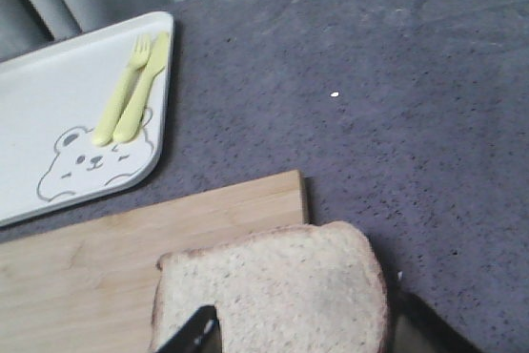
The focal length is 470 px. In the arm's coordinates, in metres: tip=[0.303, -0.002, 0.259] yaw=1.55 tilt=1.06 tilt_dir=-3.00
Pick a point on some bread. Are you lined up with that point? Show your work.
Bread: at (297, 291)
Spot straight below the gripper: below the image
Offset right in the image ≈ -0.043 m
Offset up in the image ≈ 0.080 m
Image right, in the arm's axes = (cos(yaw), sin(yaw)) = (cos(1.55), sin(1.55)) = (0.021, 1.000)
Image up, in the arm's axes = (-sin(yaw), cos(yaw)) = (-1.000, 0.021)
Move = offset right · image right + offset up · image up = -0.043 · (0.021, 1.000) + 0.080 · (-1.000, 0.021) = (-0.081, -0.041) m
Goal = tip + move = (0.303, -0.002) + (-0.081, -0.041) = (0.222, -0.043) m
Distance to move = √((-0.081)² + (-0.041)²) = 0.091 m
Lined up (within 0.02 m)? 0.091 ≥ 0.02, so no
